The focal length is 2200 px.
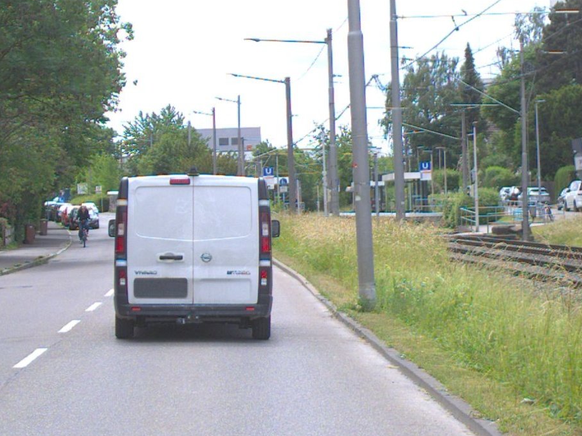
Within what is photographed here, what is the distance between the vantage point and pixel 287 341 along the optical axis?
25.6 meters

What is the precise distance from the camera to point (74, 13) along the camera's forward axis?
68467mm

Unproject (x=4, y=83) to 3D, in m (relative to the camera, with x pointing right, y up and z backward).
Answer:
(-9.19, 4.30, -70.68)

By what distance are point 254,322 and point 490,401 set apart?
8.32m

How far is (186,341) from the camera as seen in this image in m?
25.5

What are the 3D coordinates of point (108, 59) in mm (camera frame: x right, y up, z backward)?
(-5854, 5070, -70598)

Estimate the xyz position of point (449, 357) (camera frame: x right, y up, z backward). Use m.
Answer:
(1.52, -1.34, -21.17)

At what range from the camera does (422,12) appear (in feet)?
208

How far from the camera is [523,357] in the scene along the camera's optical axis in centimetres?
1820

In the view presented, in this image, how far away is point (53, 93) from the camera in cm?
7231

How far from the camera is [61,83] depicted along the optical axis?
71336 millimetres

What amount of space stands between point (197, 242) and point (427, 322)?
328 cm

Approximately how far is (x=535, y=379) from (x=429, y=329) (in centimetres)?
792

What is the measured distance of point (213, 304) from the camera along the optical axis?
971 inches

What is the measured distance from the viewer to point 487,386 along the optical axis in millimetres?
17638

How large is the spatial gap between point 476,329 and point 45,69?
47.3 meters
